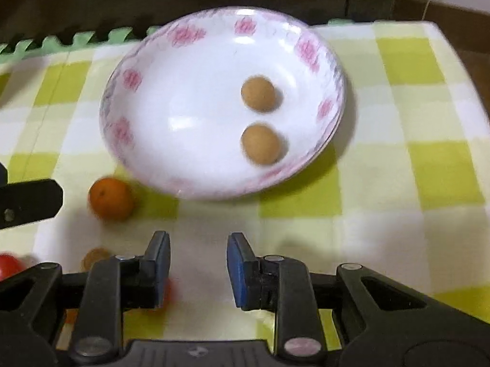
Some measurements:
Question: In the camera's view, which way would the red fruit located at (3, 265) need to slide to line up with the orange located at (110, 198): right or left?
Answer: right

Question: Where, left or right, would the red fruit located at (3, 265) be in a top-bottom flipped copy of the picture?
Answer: left

